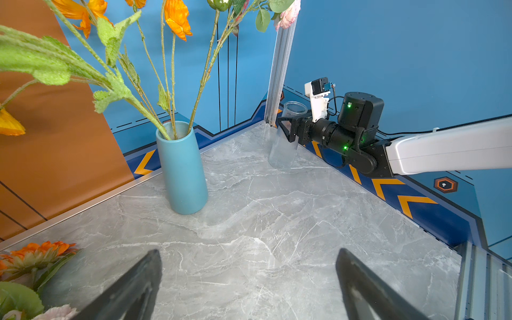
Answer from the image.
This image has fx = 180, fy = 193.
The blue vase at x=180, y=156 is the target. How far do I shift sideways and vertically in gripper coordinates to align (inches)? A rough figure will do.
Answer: 5 in to the left; 3 in down
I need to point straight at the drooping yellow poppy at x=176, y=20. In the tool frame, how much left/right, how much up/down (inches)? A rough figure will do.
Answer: 5 in to the left; 6 in up
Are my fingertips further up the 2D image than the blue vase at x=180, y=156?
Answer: no
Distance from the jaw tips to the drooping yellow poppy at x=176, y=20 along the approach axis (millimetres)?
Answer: 319 mm
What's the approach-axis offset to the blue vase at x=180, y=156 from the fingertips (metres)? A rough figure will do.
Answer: 0.26 m
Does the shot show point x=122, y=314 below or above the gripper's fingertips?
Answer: below
